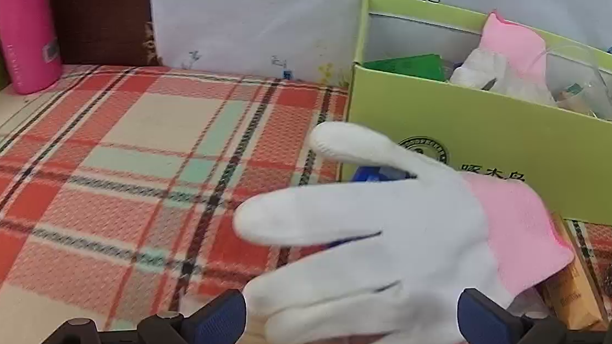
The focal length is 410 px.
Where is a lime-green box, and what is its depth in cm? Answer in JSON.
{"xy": [599, 171], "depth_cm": 24.2}
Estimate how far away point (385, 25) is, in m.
0.342
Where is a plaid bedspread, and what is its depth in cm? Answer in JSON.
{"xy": [110, 181], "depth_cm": 24.4}
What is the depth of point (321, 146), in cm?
18.4
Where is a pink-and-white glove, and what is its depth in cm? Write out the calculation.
Position in the image: (437, 233)
Edges: (309, 138), (457, 343)
Apparent size = √((457 - 309)² + (343 - 138)²) = 253 px
Physical size ≈ 11.3 cm
Distance from the camera = focal length · physical size / apparent size = 410 · 11.3 / 253 = 18.3 cm
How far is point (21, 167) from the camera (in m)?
0.237
